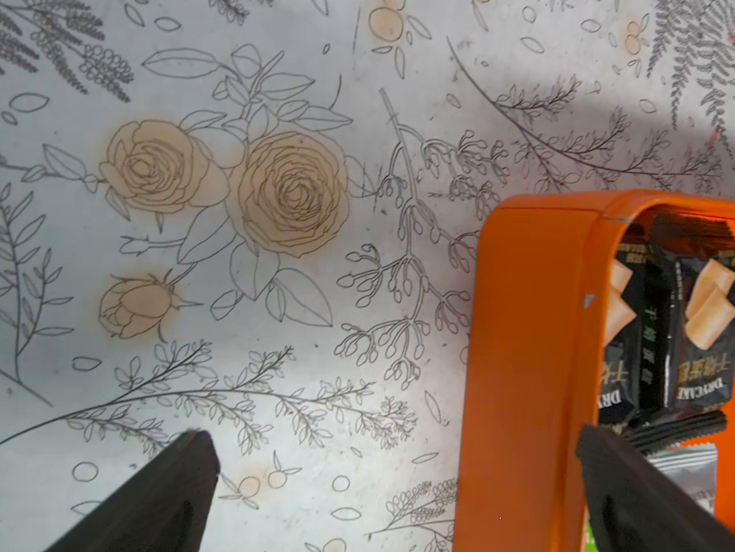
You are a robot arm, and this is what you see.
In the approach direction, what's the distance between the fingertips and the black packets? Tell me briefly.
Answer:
5.5 centimetres ahead.
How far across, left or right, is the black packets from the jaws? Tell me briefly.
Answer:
Something like 12.1 centimetres right.
